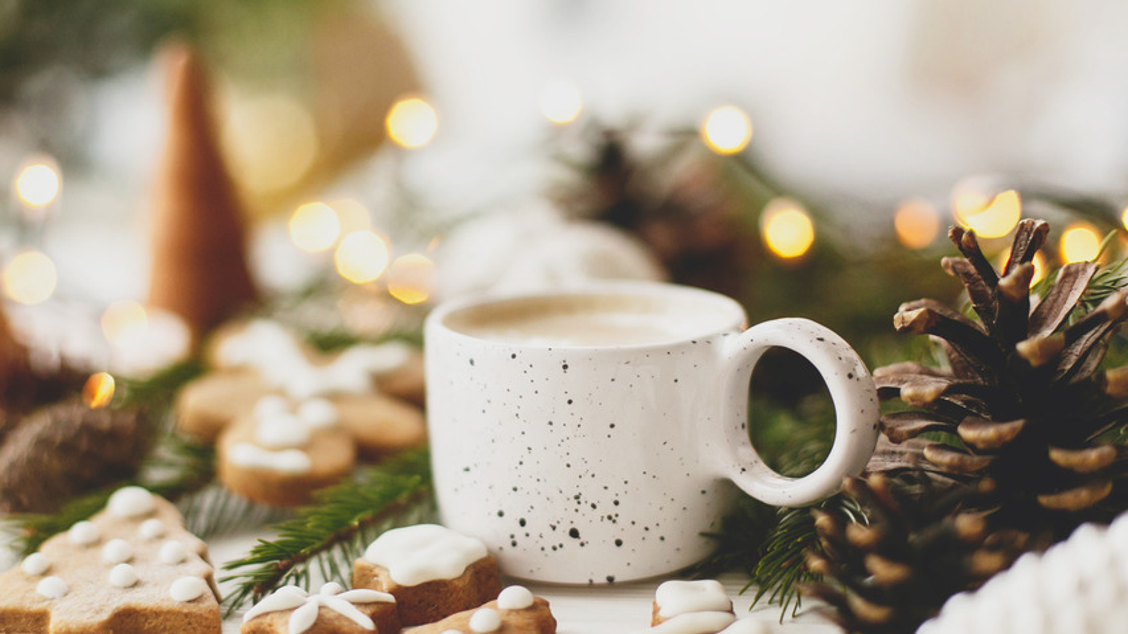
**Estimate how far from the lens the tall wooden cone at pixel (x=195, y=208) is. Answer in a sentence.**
The depth is 53.8 centimetres.

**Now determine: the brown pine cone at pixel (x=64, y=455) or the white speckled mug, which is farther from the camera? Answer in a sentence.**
The brown pine cone is the more distant one.

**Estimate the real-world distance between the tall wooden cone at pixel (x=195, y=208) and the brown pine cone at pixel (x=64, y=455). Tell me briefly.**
Around 15.8 centimetres, point to point.

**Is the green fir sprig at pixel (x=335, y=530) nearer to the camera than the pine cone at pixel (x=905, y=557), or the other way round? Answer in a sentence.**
The pine cone is in front.

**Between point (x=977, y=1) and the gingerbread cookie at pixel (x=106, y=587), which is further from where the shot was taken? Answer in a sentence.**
The farther one is point (x=977, y=1).

